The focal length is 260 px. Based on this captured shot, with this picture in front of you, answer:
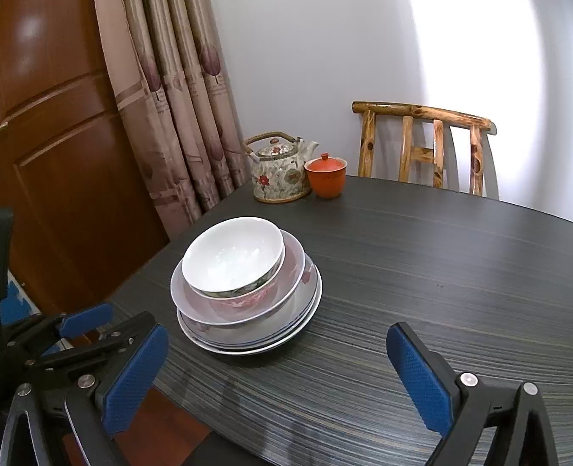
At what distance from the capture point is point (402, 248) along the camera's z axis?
1.244ft

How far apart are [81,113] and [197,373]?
90.3cm

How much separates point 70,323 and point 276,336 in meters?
0.187

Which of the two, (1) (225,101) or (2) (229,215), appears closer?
(2) (229,215)

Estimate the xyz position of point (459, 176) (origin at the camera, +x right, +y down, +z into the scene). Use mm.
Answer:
(516, -177, 642)

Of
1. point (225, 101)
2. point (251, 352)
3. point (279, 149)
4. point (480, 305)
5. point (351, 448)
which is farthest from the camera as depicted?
point (225, 101)

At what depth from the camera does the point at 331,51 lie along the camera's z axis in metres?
0.638

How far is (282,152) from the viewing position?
0.524 m

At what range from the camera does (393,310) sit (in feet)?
0.947

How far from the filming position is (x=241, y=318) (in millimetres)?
223

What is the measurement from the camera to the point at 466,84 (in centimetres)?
49.0

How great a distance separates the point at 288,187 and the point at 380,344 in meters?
0.368

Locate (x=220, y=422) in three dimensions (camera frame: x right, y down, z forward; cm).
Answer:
(-6.3, 18.5, 20.0)

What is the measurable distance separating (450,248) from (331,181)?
10.20 inches

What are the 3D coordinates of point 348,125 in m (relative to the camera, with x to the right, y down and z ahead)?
(0.197, -0.339, 0.756)

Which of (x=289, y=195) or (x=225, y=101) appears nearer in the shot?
(x=289, y=195)

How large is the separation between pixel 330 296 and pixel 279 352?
100 millimetres

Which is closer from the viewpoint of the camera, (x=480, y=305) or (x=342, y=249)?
(x=480, y=305)

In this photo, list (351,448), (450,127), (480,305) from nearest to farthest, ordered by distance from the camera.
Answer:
1. (351,448)
2. (480,305)
3. (450,127)

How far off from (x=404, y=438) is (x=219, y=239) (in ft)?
0.951

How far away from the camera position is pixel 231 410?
211 millimetres

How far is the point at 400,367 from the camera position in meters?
0.090

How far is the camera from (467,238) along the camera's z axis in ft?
1.217
